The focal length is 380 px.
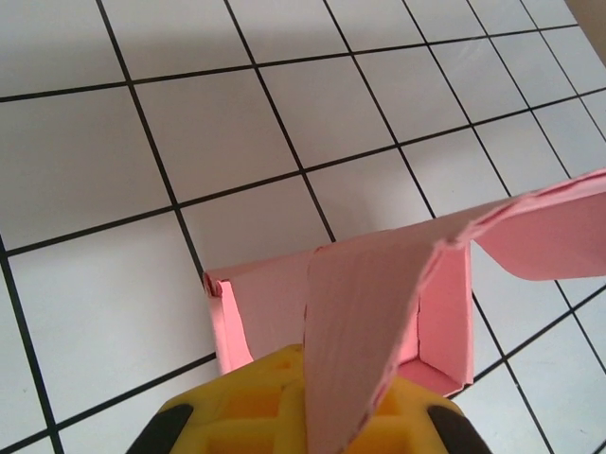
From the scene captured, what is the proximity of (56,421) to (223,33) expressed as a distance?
0.295m

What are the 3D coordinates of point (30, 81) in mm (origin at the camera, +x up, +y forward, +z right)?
(98, 246, -179)

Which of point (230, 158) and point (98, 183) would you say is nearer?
point (98, 183)

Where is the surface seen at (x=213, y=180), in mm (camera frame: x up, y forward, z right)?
(35, 268, -63)

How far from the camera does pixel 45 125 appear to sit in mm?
241

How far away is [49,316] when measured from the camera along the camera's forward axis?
0.210 metres

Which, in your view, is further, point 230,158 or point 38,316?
point 230,158

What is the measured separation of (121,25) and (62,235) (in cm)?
16.8

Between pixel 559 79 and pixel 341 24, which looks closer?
pixel 341 24

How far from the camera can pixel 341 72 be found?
340 mm

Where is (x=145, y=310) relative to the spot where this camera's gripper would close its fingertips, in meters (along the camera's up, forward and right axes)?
(-0.016, 0.133, -0.096)

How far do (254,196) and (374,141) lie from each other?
124 millimetres

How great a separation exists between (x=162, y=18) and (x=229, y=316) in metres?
0.239

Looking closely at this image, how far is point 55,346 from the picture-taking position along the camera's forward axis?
20.6 centimetres

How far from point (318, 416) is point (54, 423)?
0.203m

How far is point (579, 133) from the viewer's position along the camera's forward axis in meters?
0.436

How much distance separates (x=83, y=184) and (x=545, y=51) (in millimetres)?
540

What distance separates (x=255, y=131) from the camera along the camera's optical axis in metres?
0.291

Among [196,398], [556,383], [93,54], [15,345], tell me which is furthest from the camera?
[556,383]

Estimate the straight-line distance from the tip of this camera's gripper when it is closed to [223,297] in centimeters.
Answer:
14.9

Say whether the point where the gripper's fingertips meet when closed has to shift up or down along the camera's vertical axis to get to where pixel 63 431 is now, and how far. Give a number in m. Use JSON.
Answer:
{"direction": "down", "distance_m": 0.073}

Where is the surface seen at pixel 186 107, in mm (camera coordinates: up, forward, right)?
(91, 278, -86)

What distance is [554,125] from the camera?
425mm

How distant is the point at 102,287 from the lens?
0.223 m

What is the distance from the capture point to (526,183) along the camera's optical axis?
0.379 m

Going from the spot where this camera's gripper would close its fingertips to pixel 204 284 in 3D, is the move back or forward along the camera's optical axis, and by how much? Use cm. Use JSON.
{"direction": "forward", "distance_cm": 14.6}

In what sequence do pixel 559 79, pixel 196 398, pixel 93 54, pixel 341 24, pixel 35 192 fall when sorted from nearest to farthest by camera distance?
pixel 196 398 < pixel 35 192 < pixel 93 54 < pixel 341 24 < pixel 559 79
